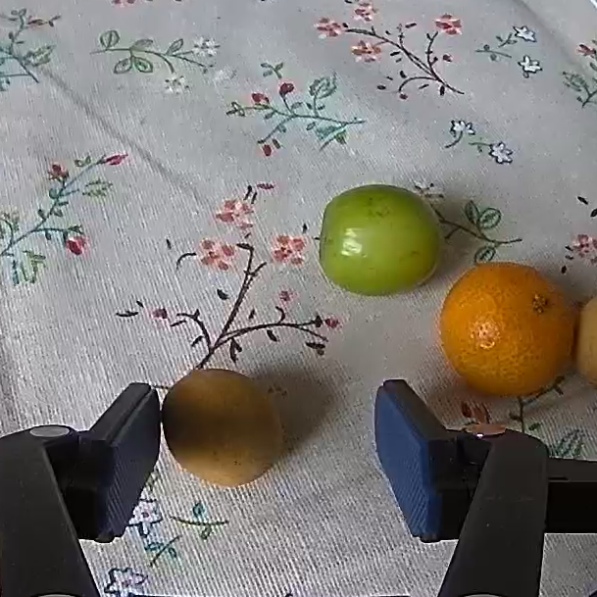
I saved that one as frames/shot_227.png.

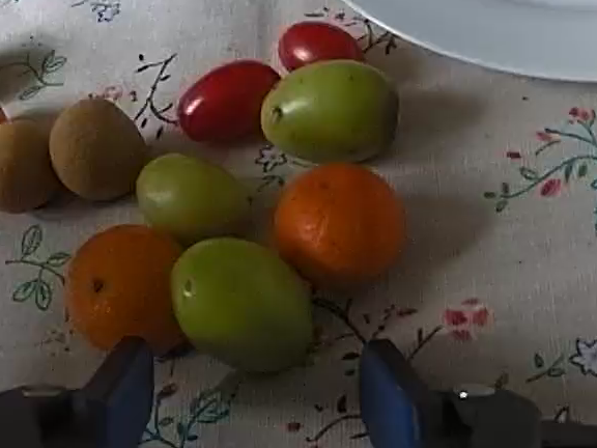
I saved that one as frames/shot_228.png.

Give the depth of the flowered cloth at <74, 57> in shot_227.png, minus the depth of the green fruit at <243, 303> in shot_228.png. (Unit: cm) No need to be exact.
9 centimeters

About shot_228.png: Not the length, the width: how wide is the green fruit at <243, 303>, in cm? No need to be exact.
About 3 centimeters

